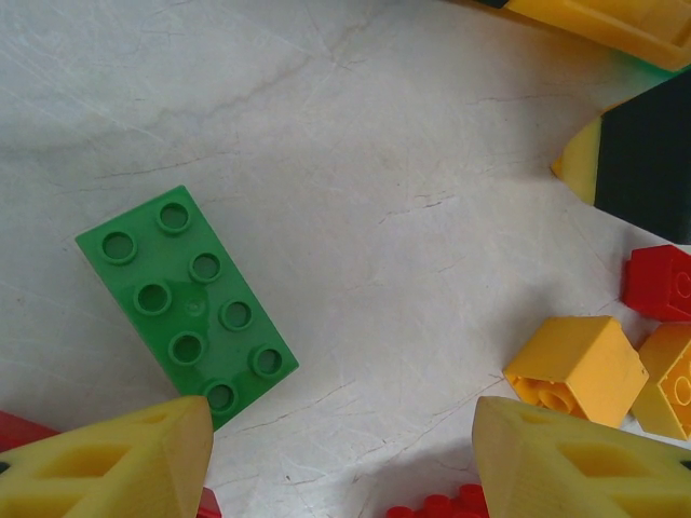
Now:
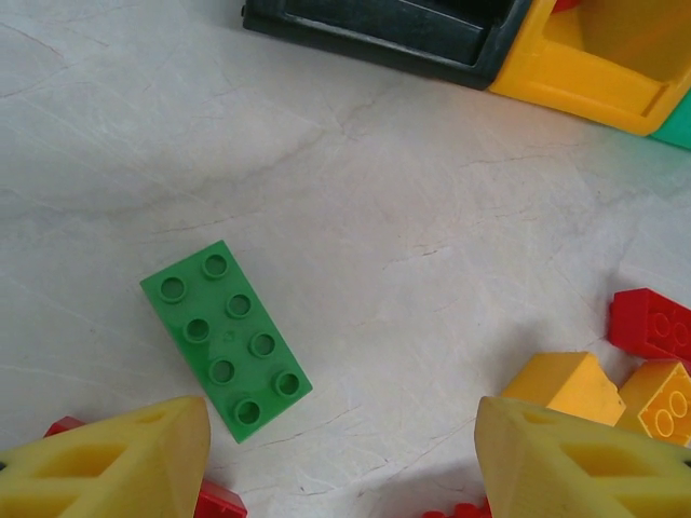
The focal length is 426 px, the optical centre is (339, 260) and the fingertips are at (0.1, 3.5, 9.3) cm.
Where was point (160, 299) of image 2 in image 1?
[102, 260]
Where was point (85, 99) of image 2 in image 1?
out of view
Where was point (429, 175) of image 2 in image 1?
[433, 113]
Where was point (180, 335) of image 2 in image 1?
[131, 304]
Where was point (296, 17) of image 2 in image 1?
out of view
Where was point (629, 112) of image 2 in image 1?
[665, 40]
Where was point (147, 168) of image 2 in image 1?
[85, 95]
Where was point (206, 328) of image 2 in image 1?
[163, 296]
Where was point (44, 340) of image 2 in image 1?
out of view
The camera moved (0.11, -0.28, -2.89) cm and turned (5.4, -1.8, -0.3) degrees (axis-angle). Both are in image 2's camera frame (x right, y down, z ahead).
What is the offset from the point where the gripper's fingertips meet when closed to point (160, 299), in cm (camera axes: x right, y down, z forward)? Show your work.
Match in image 1: (102, 260)
Lens distortion: small
Corrected for the turn = (102, 260) rotated by (-5.4, 1.8, 0.3) degrees = (118, 299)
Disparity in x = 118 - 160 = -42 px
Pixels from centre = 118 - 339 = -221 px
Depth = (focal length * move right - pixels from centre * move ahead) / disparity = (426 * 0.11 - (-221) * (-2.89)) / (-42) = (46.86 - 638.69) / (-42) = -591.83 / (-42) = 14.1 cm
Right of the camera = (x - centre x) * depth / focal length = (160 - 339) * 14.1 / 426 = -5.9 cm
Down from the camera = (y - centre y) * depth / focal length = (299 - 260) * 14.1 / 426 = 1.3 cm
From the fingertips = (right, down, depth) - fingertips = (-5.9, 1.3, 14.1) - (0.1, 3.5, 9.3) = (-6.0, -2.2, 4.8) cm
Would closing now pinch that exact spot? no
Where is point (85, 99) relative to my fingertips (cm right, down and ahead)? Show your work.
Match in image 1: out of view, so can't triangulate
Depth: about 16.3 cm
Right of the camera = (x - centre x) * depth / focal length = (85 - 339) * 16.3 / 426 = -9.7 cm
Down from the camera = (y - centre y) * depth / focal length = (99 - 260) * 16.3 / 426 = -6.2 cm
From the fingertips = (right, down, depth) - fingertips = (-9.7, -6.2, 16.3) - (0.1, 3.5, 9.3) = (-9.8, -9.7, 7.0) cm
Would closing now pinch that exact spot? no
